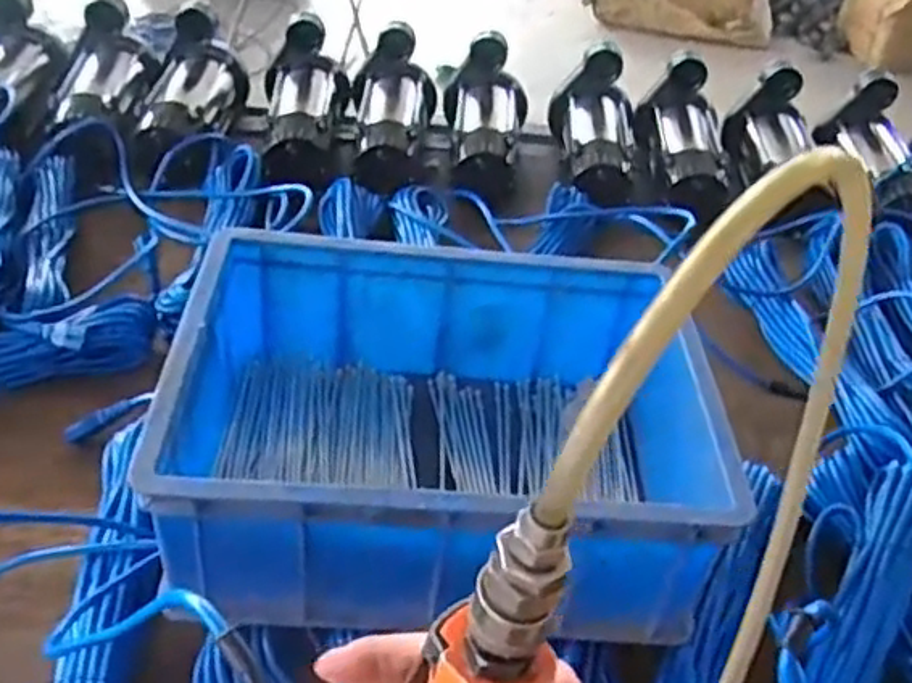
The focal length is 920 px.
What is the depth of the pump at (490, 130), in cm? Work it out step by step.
Opposite edges: (493, 31), (493, 208)
Real span: about 24.4 cm
Span in the image = 208 - 31 = 177 px
Distance = focal length * real span / span in the image = 920 * 24.4 / 177 = 126.8 cm
